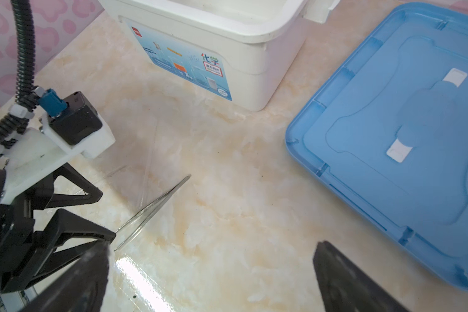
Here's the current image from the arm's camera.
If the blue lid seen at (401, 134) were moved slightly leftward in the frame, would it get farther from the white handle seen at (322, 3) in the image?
No.
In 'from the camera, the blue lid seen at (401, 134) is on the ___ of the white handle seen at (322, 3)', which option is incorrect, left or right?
Left.
